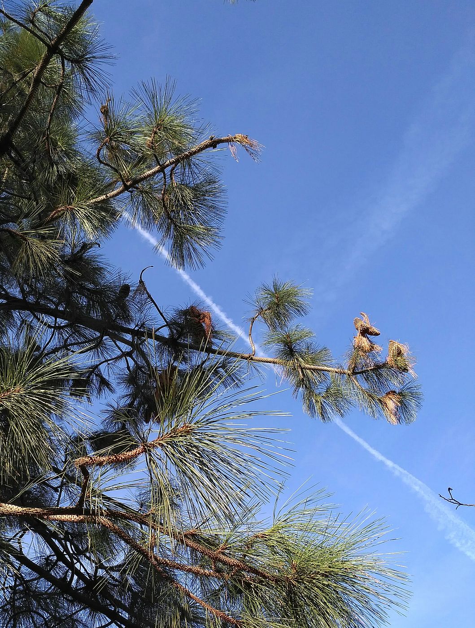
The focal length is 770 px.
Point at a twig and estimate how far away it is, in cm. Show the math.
Location: (150, 297)
Edges: (141, 272), (168, 328)
Span in the image = sqrt((168 - 141)**2 + (328 - 272)**2) = 62 px
True span ~ 21.6 cm
Depth = focal length * true span / span in the image = 770 * 21.6 / 62 = 268.3 cm
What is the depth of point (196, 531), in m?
1.727
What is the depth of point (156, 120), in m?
2.437
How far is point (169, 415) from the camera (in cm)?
163.7
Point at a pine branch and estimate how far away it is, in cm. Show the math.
Location: (172, 164)
Edges: (89, 202), (246, 135)
Span in the image = sqrt((246 - 89)**2 + (202 - 135)**2) = 171 px
True span ~ 51.0 cm
Depth = focal length * true span / span in the image = 770 * 51.0 / 171 = 229.6 cm
